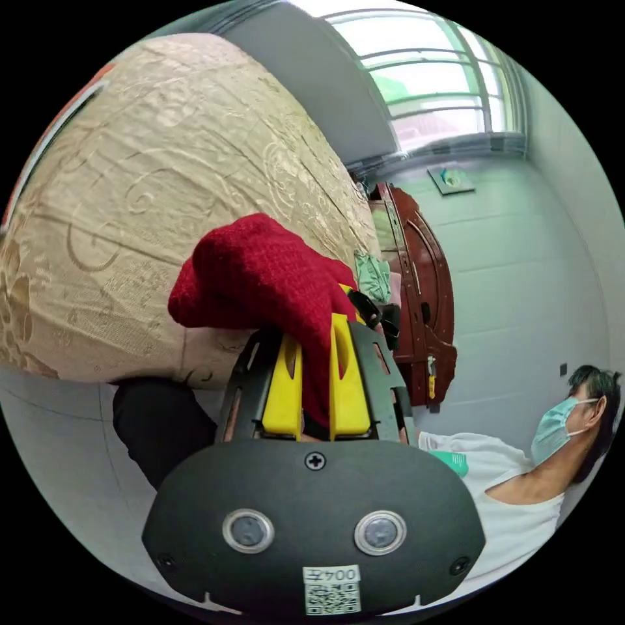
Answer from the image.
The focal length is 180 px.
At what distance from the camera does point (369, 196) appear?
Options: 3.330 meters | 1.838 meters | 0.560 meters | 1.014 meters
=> 1.838 meters
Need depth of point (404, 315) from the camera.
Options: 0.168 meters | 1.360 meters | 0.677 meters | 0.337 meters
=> 1.360 meters
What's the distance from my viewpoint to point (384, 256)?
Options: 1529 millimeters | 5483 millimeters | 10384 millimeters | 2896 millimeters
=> 1529 millimeters
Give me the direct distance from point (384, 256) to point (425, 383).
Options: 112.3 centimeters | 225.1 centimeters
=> 112.3 centimeters
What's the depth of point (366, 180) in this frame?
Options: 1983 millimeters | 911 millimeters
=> 1983 millimeters
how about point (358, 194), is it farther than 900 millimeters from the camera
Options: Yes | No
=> Yes
